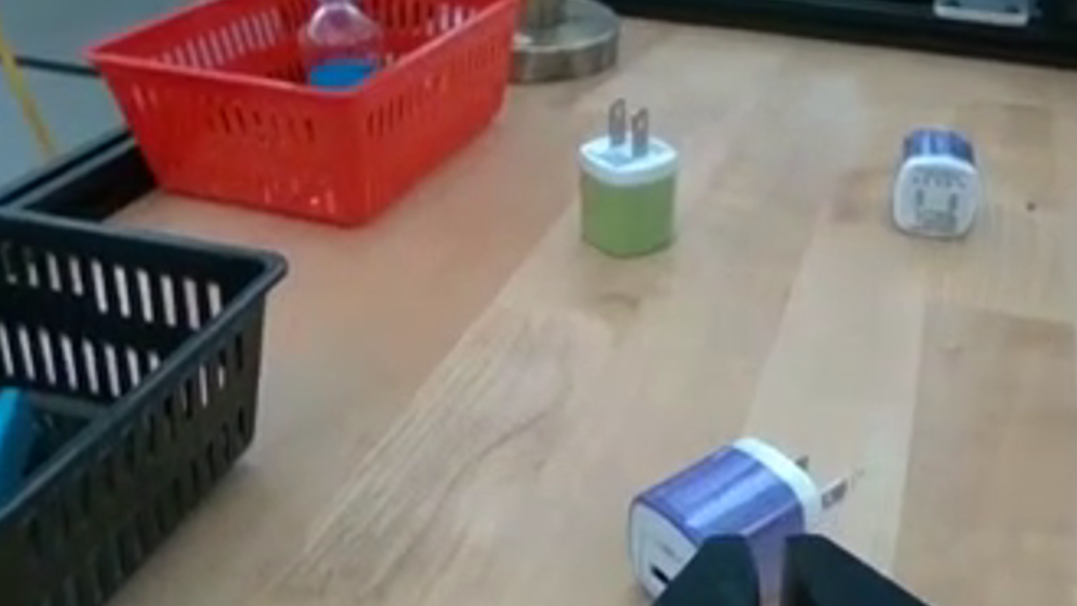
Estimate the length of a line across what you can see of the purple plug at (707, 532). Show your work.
Real size ≈ 4.6 cm
Endpoints: (632, 574), (810, 475)
Size in pixels = √((810 − 632)² + (574 − 475)²) = 204 px
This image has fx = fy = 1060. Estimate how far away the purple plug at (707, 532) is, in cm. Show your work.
Depth = focal length × real size ÷ size in pixels = 1060 × 4.6 ÷ 204 = 23.9 cm
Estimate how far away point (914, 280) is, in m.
0.38
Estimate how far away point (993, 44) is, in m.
0.58
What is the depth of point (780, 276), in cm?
37.5
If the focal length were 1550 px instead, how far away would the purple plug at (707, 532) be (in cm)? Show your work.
Depth = focal length × real size ÷ size in pixels = 1550 × 4.6 ÷ 204 = 35.0 cm
